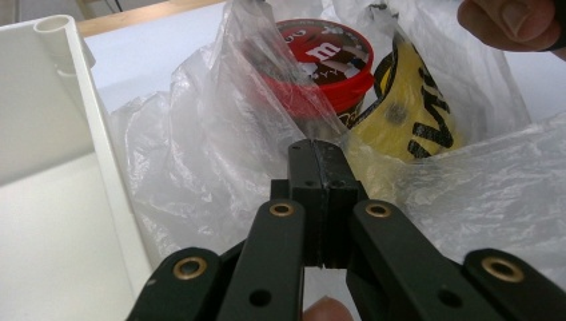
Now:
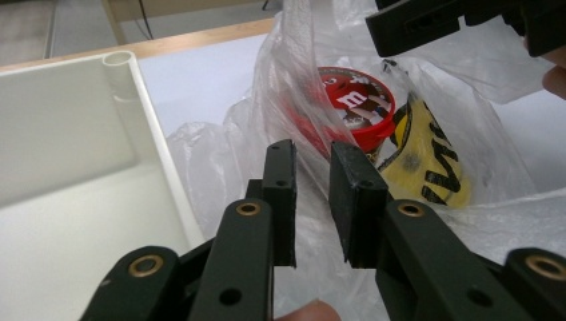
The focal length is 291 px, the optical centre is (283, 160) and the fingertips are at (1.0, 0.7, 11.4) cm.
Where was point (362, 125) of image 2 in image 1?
[335, 78]
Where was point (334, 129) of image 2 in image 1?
[302, 86]
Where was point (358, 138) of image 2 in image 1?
[330, 95]
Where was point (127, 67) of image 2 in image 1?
[63, 34]
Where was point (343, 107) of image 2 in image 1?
[313, 60]
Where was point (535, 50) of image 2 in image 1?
out of view
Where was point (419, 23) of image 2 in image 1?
out of view
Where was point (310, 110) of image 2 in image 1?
[276, 65]
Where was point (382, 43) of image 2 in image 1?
out of view
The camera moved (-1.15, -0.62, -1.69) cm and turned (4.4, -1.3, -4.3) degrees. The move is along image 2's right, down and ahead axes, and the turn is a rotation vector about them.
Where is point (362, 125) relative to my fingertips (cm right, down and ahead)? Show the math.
Same point in image 1: (335, 78)
Lens distortion: small
With the camera's turn undone = (335, 78) rotated by (-4.4, 1.3, 4.3) degrees = (346, 106)
Disparity in y = 106 - 125 = -19 px
Pixels from centre = 106 - 160 = -54 px
Depth = (focal length · move down - pixels from centre · move ahead) / disparity = (291 · (-0.62) - (-54) · (-1.69)) / (-19) = (-180.42 - 91.26) / (-19) = -271.68 / (-19) = 14.3 cm
Right of the camera = (x - centre x) · depth / focal length = (362 - 283) · 14.3 / 291 = 3.9 cm
Down from the camera = (y - centre y) · depth / focal length = (125 - 160) · 14.3 / 291 = -1.7 cm
Offset = (right, down, depth) - fingertips = (3.9, -1.7, 14.3) - (1.0, 0.7, 11.4) = (2.9, -2.4, 2.9) cm
Is that point where the fingertips would close? no
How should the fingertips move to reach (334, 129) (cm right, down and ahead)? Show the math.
Same point in image 1: (302, 86)
Lens distortion: small
With the camera's turn undone = (302, 86) rotated by (-4.4, 1.3, 4.3) degrees = (313, 111)
Disparity in x = 313 - 334 = -21 px
Pixels from centre = 313 - 283 = 30 px
Depth = (focal length · move right - pixels from centre · move ahead) / disparity = (291 · (-1.15) - 30 · (-1.69)) / (-21) = (-334.65 - (-50.7)) / (-21) = -283.95 / (-21) = 13.5 cm
Right of the camera = (x - centre x) · depth / focal length = (334 - 283) · 13.5 / 291 = 2.4 cm
Down from the camera = (y - centre y) · depth / focal length = (129 - 160) · 13.5 / 291 = -1.4 cm
Offset = (right, down, depth) - fingertips = (2.4, -1.4, 13.5) - (1.0, 0.7, 11.4) = (1.4, -2.1, 2.1) cm
Is that point where the fingertips would close? no
